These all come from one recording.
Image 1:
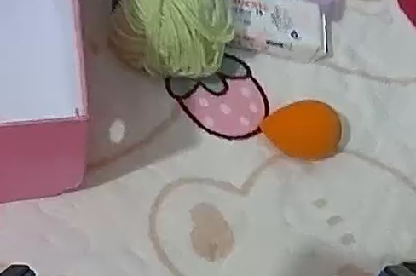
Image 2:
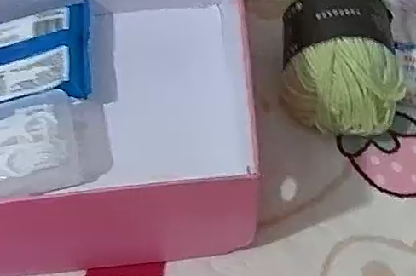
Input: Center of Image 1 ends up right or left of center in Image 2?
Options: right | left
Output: right
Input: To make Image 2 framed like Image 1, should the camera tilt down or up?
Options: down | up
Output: down
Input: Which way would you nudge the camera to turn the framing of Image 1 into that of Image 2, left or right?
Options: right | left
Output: left
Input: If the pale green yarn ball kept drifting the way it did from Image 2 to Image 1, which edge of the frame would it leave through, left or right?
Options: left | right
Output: left
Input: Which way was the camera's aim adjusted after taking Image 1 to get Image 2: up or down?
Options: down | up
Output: up
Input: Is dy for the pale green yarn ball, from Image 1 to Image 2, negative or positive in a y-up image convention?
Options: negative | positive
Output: negative
